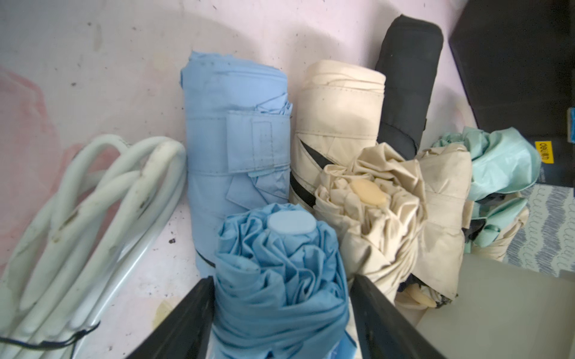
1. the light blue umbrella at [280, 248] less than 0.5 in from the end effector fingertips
No.
